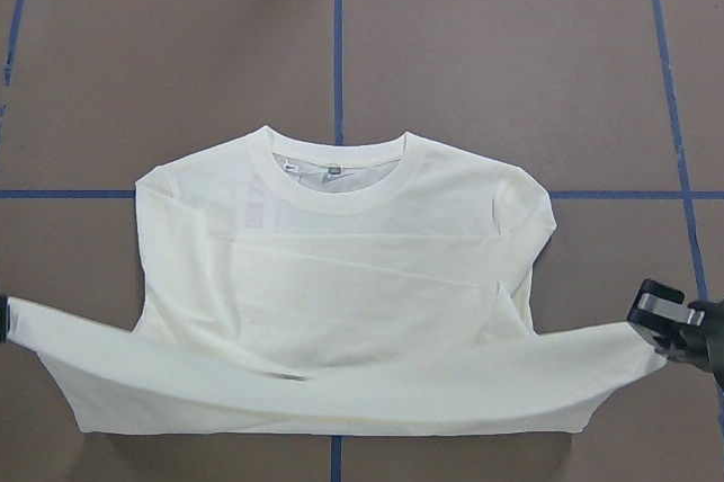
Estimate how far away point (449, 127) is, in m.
0.932
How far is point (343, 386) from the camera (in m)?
0.642
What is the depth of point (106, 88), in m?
0.943
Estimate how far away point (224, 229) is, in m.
0.877
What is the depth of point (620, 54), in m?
0.976
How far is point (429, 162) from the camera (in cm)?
90.6
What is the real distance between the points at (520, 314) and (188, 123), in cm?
44.6
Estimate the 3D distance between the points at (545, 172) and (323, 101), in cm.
27.4
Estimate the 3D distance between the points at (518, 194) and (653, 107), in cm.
20.7
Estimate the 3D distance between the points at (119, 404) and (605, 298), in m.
0.515
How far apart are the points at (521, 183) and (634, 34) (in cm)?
26.7
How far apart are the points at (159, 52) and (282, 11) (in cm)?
16.1
